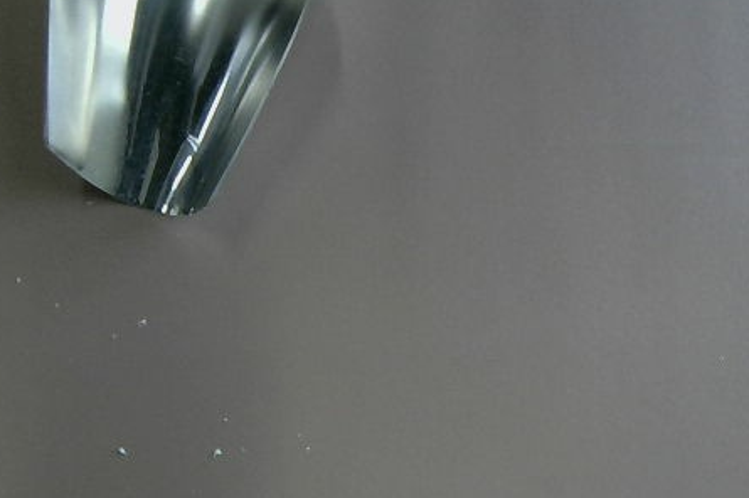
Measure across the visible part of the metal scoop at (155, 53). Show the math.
Actual size ≈ 8.6 cm
Edges: (49, 51), (283, 57)
Apparent size = sqrt((283 - 49)^2 + (57 - 51)^2) = 234 px
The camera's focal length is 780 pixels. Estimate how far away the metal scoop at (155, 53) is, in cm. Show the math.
Distance = focal length * actual size / apparent size = 780 * 8.6 / 234 = 28.7 cm
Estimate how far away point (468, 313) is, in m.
0.333
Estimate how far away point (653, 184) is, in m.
0.336
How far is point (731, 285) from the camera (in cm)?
33.9
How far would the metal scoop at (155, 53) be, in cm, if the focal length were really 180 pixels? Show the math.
Distance = focal length * actual size / apparent size = 180 * 8.6 / 234 = 6.6 cm
